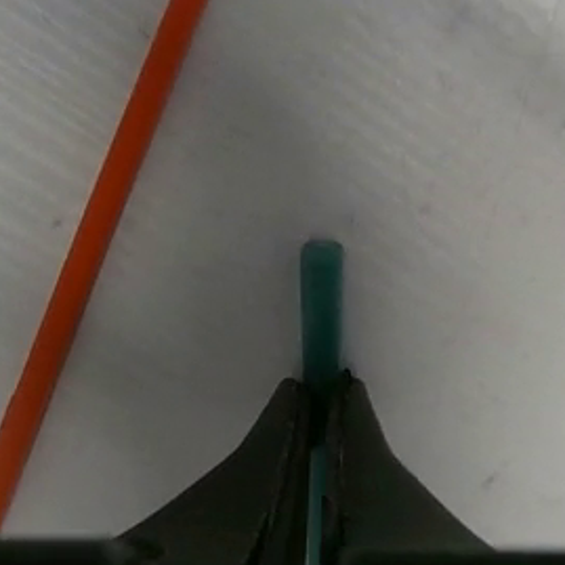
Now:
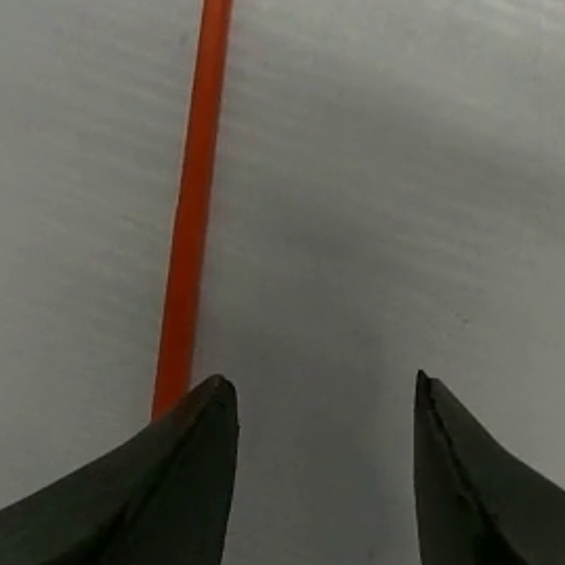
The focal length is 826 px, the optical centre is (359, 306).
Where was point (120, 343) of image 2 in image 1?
out of view
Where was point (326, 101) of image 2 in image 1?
[201, 325]
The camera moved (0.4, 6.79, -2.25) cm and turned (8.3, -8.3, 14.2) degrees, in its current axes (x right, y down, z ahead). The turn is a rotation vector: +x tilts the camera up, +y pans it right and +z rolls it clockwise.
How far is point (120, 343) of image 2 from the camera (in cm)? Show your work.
In image 1: out of view, so can't triangulate
Depth by eye ≈ 17.9 cm
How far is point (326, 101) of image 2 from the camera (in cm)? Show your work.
In image 1: (201, 325)
Lens distortion: small
With the camera's turn undone = (201, 325) rotated by (-8.3, 8.3, -14.2) degrees = (344, 467)
Disparity in y = 467 − 101 = 366 px
Pixels from centre = 467 − 306 = 161 px
Depth = (focal length × move down − pixels from centre × move ahead) / disparity = (826 × 6.79 − 161 × (-2.25)) / 366 = (5608.54 − (-362.25)) / 366 = 5970.79 / 366 = 16.3 cm
